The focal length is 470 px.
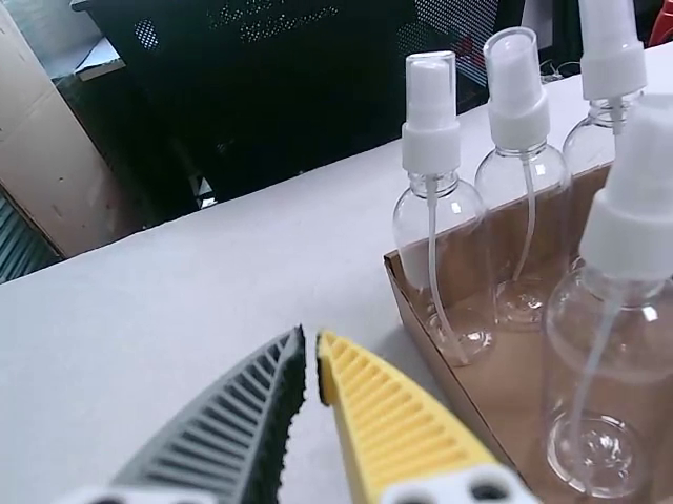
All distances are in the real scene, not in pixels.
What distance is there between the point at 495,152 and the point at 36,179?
110.9 cm

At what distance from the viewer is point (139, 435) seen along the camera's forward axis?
0.27 meters

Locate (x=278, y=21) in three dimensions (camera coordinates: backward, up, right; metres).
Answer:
(-0.525, 0.255, -0.065)

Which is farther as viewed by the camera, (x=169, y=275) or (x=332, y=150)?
(x=332, y=150)

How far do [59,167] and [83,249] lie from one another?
210mm

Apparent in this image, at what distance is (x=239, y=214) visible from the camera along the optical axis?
0.44 metres

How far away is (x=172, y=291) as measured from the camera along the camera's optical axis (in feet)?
1.22

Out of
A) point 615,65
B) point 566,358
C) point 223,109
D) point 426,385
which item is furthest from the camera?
point 223,109

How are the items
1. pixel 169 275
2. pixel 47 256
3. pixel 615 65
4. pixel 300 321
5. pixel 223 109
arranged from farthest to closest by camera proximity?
pixel 47 256 → pixel 223 109 → pixel 169 275 → pixel 300 321 → pixel 615 65

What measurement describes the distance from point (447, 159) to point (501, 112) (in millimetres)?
28

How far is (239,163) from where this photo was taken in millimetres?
642

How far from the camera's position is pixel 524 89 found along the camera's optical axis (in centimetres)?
17.7

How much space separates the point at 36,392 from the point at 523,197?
328 millimetres

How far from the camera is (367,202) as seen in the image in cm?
40.1

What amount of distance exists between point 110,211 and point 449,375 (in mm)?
1319

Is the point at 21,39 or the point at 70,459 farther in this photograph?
the point at 21,39

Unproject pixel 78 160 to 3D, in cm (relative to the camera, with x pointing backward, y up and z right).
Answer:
(-124.7, 24.2, -67.6)

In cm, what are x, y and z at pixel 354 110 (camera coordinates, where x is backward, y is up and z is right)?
(-60.2, 18.0, 2.3)

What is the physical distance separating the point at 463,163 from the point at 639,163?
30.0cm

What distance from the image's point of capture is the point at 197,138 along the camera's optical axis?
0.61 m

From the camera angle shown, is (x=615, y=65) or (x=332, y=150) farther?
(x=332, y=150)

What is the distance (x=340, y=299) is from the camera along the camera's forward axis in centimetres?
31.4

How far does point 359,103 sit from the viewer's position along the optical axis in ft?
1.96
